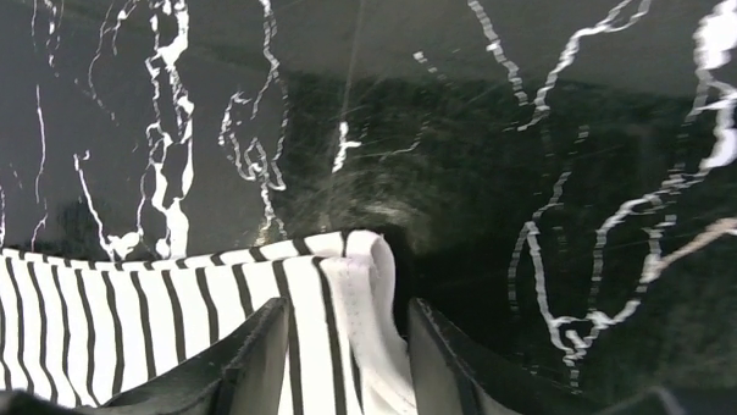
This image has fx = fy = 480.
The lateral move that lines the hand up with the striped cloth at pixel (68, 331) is 0.137 metres to the left.
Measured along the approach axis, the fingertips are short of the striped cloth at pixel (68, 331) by 0.037 metres.
